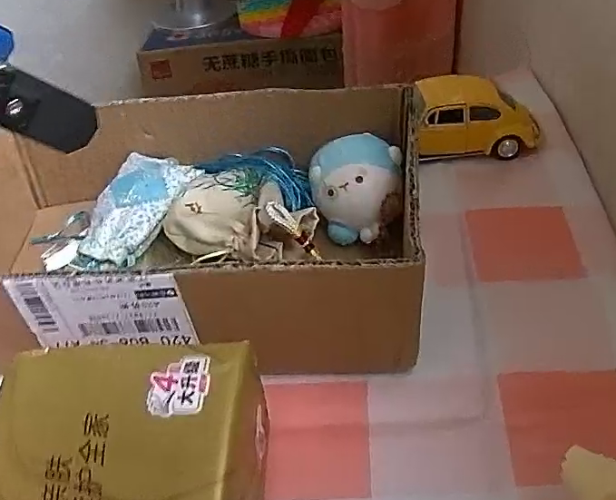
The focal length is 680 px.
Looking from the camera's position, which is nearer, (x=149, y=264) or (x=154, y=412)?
(x=154, y=412)

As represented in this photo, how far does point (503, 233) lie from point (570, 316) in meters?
0.07

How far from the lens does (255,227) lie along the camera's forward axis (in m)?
0.31

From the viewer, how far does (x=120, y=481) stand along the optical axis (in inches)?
7.45

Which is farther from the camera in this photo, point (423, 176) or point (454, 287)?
point (423, 176)

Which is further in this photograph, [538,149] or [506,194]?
[538,149]

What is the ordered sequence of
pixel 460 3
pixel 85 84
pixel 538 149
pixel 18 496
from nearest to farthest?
pixel 18 496 < pixel 538 149 < pixel 460 3 < pixel 85 84

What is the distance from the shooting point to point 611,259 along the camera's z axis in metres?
0.32

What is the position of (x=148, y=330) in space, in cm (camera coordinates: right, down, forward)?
(-6.5, 3.1, 27.0)

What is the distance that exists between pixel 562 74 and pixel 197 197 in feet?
0.87

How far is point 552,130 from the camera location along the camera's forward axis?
1.391 ft

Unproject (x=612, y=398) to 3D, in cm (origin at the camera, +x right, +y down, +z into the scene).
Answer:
(12.8, 6.0, 26.0)

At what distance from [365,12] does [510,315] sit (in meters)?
0.59

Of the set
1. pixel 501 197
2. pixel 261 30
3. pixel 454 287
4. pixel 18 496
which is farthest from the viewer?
pixel 261 30

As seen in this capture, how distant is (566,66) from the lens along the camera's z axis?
42.6 centimetres

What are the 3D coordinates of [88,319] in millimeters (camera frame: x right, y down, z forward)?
(-91, 26, 268)

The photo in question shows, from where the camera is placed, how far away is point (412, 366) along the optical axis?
0.916 feet

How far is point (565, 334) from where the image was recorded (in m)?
0.29

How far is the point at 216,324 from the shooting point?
0.872ft

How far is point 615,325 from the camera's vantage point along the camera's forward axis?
290 mm

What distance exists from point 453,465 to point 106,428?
0.430ft

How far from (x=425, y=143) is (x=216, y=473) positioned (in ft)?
0.85

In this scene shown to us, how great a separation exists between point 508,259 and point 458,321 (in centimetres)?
5.1
